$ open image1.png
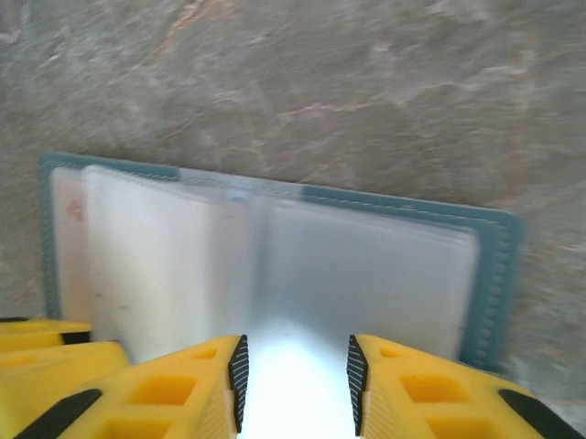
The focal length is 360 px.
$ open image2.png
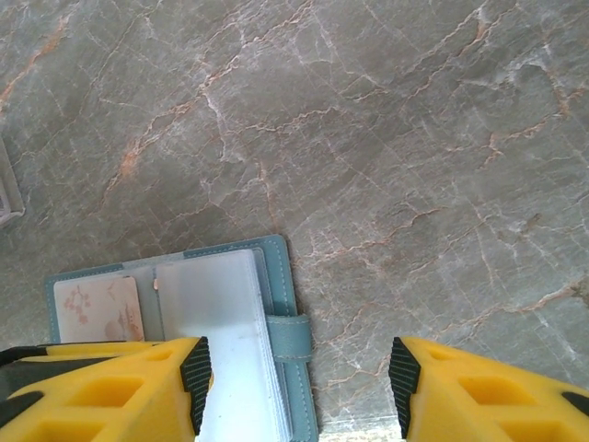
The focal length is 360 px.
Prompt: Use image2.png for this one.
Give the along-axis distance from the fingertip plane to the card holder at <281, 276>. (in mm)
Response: roughly 80 millimeters

